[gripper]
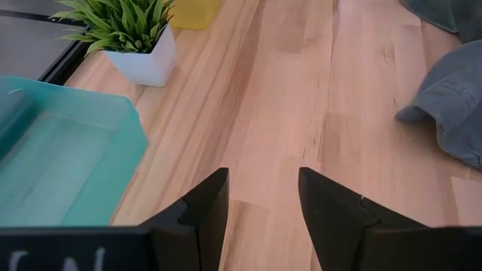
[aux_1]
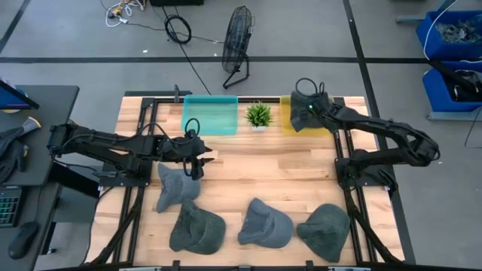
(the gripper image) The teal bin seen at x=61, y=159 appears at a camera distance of 299 mm.
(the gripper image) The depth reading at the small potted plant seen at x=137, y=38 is 283 mm.
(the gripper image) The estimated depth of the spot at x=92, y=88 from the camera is 364 mm.
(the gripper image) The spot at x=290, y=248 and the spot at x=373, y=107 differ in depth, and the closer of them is the spot at x=290, y=248.
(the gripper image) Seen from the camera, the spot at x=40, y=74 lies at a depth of 375 mm.
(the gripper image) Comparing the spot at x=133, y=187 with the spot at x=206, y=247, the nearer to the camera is the spot at x=206, y=247.
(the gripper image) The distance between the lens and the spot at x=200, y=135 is 311 mm.
